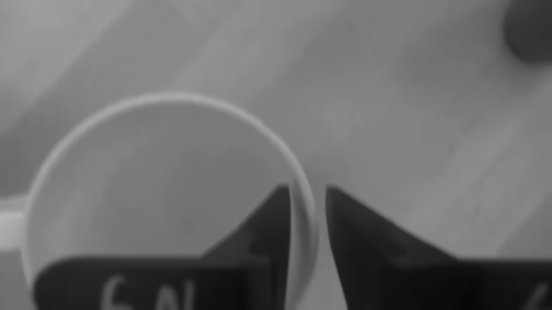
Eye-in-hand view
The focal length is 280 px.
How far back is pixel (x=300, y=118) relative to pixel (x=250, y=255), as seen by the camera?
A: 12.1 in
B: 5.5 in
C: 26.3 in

B

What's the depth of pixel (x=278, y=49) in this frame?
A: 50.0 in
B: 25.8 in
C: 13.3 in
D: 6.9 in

D

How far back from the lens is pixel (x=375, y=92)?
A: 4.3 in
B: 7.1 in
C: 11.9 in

B

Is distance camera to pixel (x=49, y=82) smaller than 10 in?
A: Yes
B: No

A

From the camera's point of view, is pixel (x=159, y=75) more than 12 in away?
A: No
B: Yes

A

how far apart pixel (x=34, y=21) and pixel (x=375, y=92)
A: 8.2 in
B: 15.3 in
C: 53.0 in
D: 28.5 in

A

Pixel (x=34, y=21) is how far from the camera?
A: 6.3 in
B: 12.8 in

A

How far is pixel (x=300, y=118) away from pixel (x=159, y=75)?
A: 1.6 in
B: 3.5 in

B

